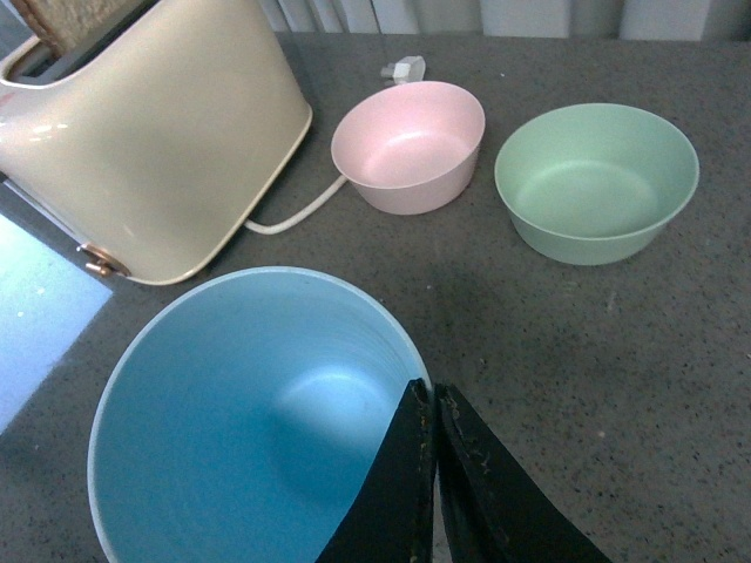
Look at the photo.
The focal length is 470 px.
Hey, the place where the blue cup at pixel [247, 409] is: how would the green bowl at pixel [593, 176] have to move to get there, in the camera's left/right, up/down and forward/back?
Left: 20.3 cm, down: 12.2 cm, back: 19.0 cm.
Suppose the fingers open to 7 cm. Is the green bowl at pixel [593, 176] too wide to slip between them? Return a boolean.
True
